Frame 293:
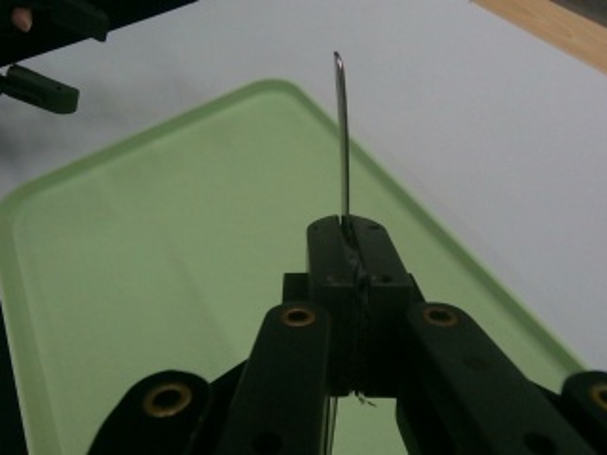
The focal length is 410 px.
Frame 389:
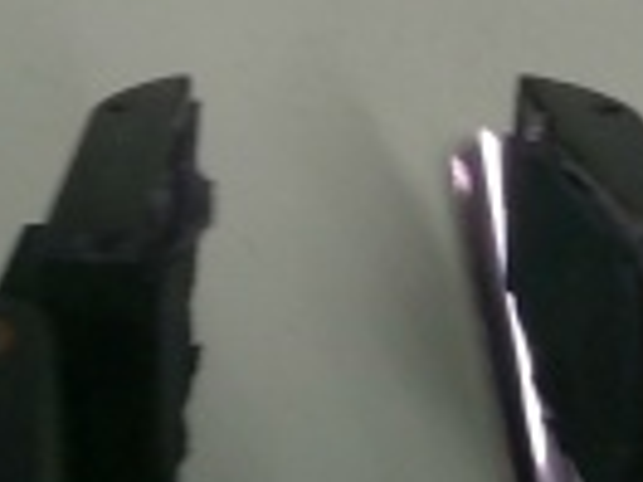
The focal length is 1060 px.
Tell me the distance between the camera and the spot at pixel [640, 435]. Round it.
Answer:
8 centimeters.
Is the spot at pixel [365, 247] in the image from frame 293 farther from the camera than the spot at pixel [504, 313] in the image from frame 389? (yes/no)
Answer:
No.
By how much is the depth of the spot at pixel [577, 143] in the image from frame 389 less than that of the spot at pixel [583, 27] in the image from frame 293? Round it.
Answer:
34 centimeters.
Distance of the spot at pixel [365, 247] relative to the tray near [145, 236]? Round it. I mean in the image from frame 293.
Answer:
25 centimeters.
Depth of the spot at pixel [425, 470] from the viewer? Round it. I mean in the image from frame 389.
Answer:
14 centimeters.
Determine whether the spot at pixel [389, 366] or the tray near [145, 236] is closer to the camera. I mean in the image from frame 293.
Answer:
The spot at pixel [389, 366].
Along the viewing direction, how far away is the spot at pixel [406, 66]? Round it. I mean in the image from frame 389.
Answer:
15 centimeters.
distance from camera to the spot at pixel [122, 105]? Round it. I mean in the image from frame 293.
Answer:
39 centimeters.
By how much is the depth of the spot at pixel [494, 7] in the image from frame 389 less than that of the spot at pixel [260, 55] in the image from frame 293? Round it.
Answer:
26 centimeters.
